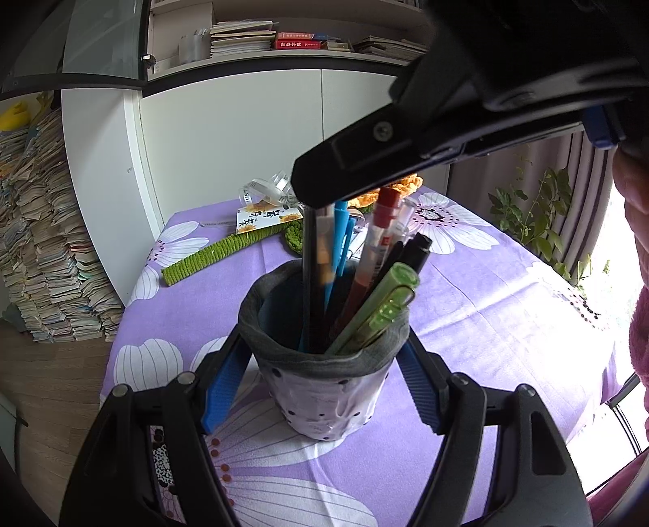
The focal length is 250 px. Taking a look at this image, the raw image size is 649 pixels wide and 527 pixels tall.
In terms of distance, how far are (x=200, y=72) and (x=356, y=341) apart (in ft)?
2.419

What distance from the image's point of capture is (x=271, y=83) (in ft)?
1.714

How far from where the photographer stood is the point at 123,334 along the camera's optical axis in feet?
0.623

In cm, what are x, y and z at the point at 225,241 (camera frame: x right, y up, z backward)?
(-12.6, 2.9, -29.4)

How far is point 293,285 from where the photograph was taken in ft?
0.398

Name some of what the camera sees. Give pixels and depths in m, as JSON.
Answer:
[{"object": "purple flowered tablecloth", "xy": [487, 300], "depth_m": 0.229}, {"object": "grey-rimmed white pen cup", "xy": [325, 389], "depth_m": 0.080}, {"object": "dark pen", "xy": [310, 276], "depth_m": 0.096}, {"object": "plant", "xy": [536, 219], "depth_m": 0.532}]

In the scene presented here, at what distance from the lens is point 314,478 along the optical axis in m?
0.109

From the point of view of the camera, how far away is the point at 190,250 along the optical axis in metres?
0.325

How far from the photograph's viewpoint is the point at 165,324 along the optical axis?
20.8 centimetres

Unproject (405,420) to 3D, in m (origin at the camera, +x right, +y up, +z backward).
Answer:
(0.054, -0.106, -0.139)

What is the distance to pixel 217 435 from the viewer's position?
128 millimetres

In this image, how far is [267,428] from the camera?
137mm

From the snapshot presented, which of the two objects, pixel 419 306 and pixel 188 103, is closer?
pixel 419 306

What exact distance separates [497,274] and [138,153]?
0.819m

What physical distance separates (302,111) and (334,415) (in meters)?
0.705

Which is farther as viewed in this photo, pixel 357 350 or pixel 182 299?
pixel 182 299

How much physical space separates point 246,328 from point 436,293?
0.215 m

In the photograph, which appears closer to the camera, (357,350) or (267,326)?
(357,350)
